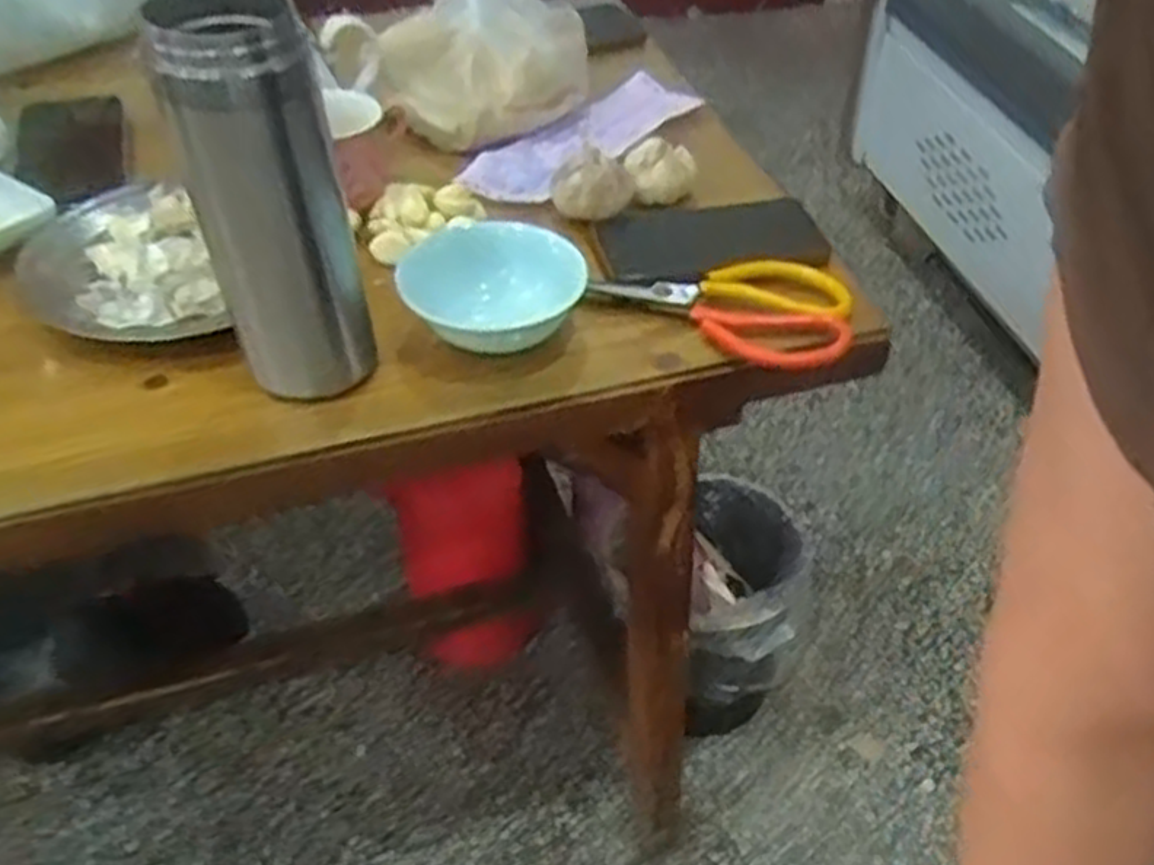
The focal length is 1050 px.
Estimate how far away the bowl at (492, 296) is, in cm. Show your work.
Endpoints: (393, 280), (589, 280)
Actual span ~ 12.6 cm
Apparent span = 589 - 393 = 196 px
Distance = focal length * actual span / apparent span = 1050 * 12.6 / 196 = 67.5 cm
